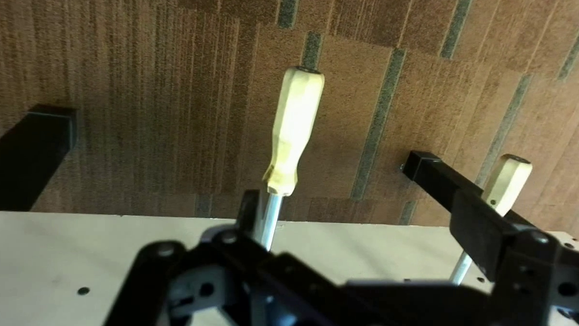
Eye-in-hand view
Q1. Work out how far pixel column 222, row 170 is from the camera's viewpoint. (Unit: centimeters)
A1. About 124.5 centimeters.

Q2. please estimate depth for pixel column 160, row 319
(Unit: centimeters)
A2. About 8.2 centimeters.

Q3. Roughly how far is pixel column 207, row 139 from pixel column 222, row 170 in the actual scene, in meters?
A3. About 0.132 meters.

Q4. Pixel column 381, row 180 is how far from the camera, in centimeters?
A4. About 145.9 centimeters.

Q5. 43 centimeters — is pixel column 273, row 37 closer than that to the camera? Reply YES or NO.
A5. NO.

